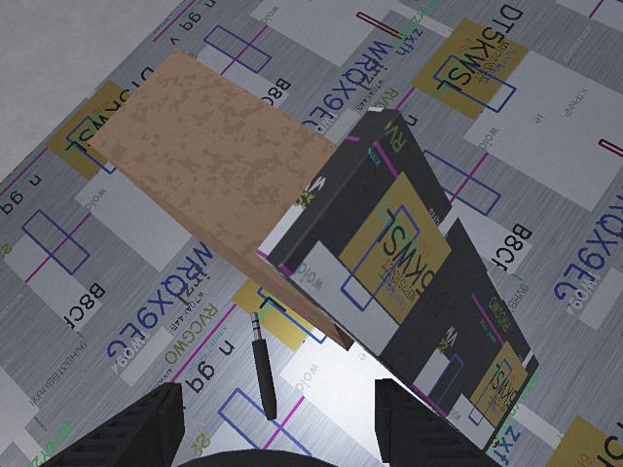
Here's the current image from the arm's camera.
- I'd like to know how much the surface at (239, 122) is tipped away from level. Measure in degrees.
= 0
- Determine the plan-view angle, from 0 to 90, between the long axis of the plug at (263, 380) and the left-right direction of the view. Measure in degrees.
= 78
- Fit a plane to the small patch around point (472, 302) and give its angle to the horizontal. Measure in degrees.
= 57
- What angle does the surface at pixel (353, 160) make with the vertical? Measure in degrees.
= 58
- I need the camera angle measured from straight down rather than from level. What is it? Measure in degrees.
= 20
